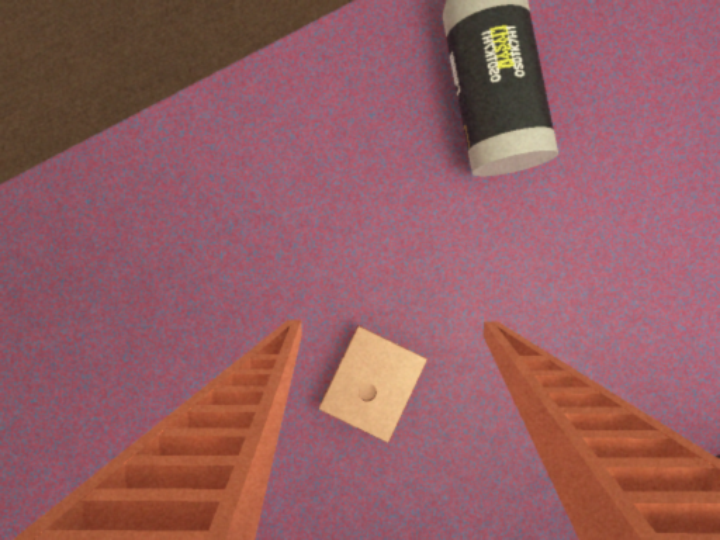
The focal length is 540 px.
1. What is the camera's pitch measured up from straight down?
Approx. 4°
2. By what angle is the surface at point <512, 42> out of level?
Approx. 7°
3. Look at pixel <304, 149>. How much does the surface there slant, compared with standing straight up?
Approx. 90°
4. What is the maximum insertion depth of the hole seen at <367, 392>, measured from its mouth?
Approx. 6 mm
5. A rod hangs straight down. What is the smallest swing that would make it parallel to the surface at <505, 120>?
Approx. 69°
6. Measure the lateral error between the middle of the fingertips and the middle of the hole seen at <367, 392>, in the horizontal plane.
Approx. 51 mm
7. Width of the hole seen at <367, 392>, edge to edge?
Approx. 12 mm
